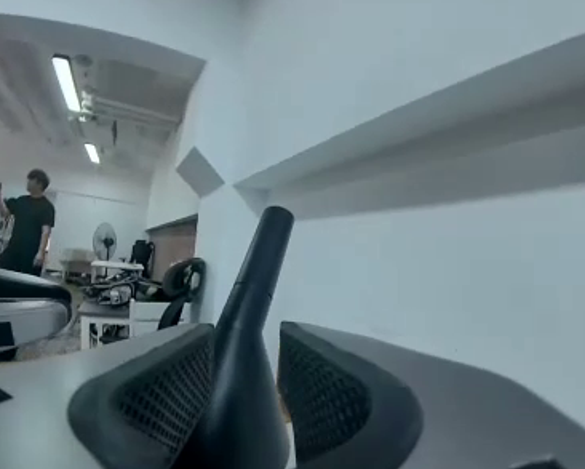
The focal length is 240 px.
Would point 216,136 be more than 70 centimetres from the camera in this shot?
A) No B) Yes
B)
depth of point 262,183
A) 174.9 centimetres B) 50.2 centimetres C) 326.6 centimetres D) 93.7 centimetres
D)
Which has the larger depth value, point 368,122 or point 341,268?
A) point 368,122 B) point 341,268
B)
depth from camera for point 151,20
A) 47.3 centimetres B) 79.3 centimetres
B)
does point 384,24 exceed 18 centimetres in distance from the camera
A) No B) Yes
B)
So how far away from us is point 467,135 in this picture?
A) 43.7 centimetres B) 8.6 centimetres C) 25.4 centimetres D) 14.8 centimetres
A)
